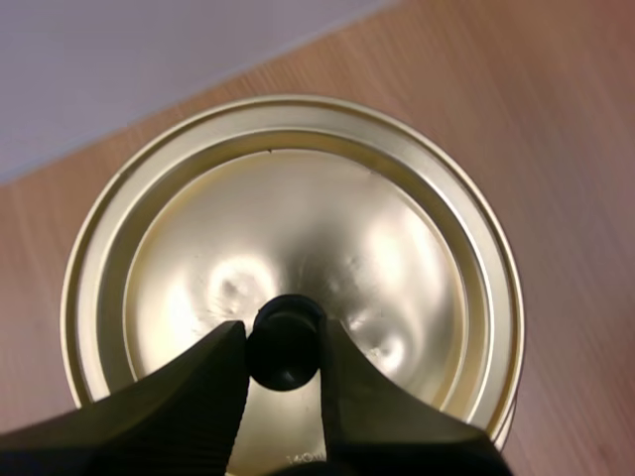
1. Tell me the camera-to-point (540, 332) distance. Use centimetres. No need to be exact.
24 cm.
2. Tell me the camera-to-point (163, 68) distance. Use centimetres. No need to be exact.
29 cm.
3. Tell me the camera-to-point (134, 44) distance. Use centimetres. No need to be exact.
29 cm.
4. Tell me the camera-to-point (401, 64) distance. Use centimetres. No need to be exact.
27 cm.
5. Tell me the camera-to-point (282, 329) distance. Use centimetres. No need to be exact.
13 cm.
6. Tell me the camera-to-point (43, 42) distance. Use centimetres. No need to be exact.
31 cm.
